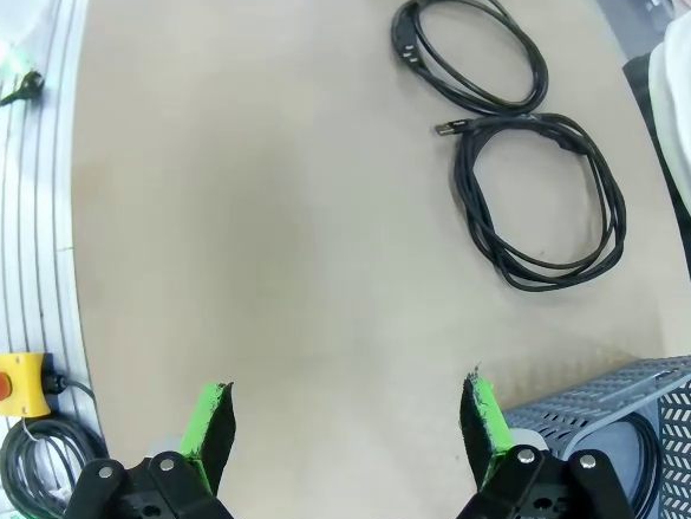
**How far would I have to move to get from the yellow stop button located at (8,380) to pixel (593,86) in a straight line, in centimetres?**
Just about 72.5 cm.

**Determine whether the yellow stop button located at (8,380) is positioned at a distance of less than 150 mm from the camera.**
no

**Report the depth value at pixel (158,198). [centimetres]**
Roughly 32.3 cm from the viewpoint.

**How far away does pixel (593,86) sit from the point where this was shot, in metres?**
The camera is 0.392 m from pixel (593,86).

